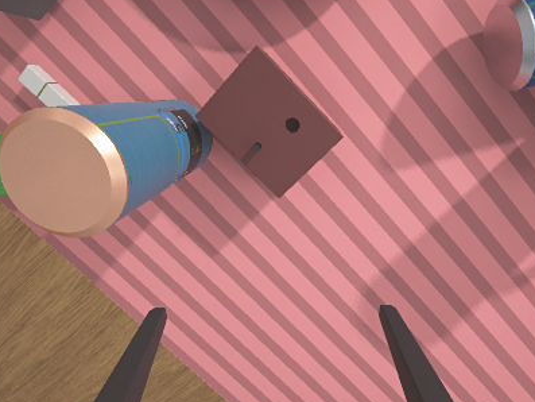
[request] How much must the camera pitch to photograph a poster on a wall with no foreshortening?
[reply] 71 degrees
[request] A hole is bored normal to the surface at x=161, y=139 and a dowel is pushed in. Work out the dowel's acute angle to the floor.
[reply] 0 degrees
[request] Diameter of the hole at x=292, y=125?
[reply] 0.9 cm
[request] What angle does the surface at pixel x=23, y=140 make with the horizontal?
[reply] 0 degrees
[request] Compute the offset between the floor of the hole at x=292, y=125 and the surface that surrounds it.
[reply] 0.8 cm
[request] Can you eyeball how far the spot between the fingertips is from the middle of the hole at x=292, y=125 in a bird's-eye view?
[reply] 4.2 cm
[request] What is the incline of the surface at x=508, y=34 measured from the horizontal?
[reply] 90 degrees
